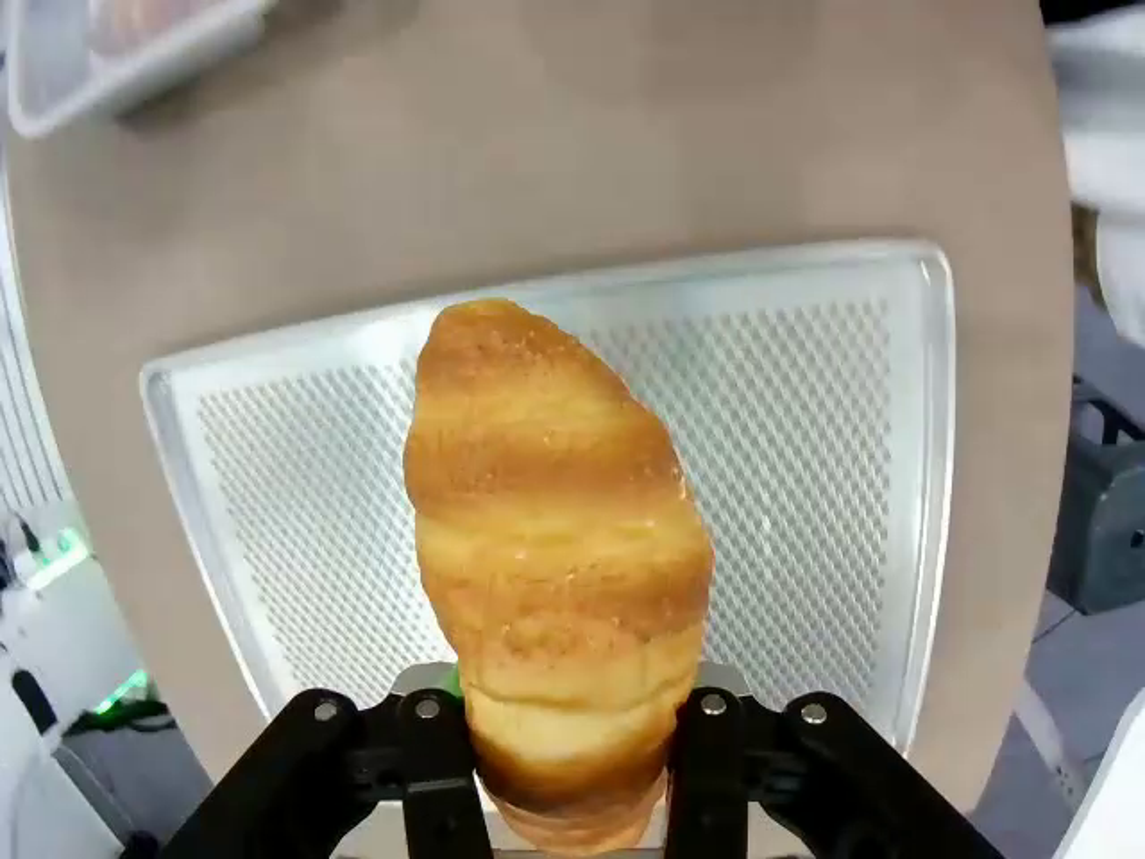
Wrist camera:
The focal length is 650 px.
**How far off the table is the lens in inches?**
Roughly 11.1 inches.

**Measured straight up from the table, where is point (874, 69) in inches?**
Roughly 0.0 inches.

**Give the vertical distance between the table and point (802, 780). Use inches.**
Roughly 8.2 inches.

